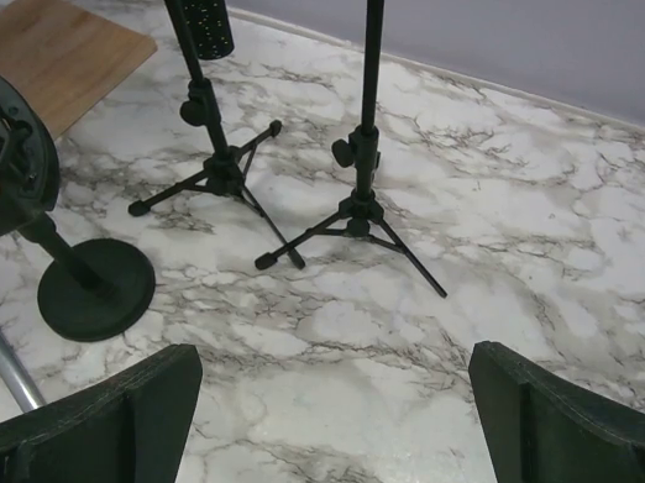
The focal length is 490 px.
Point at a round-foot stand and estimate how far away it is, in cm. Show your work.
Position in the image: (85, 316)
Endpoints: (54, 331), (137, 249)
Span in the image = √((137 − 54)² + (331 − 249)²) = 117 px
Real span ≈ 10.8 cm
Depth = focal length × real span / span in the image = 490 × 10.8 / 117 = 45.2 cm
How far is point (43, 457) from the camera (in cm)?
7.5
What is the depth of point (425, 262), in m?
0.504
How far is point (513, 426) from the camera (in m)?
0.113
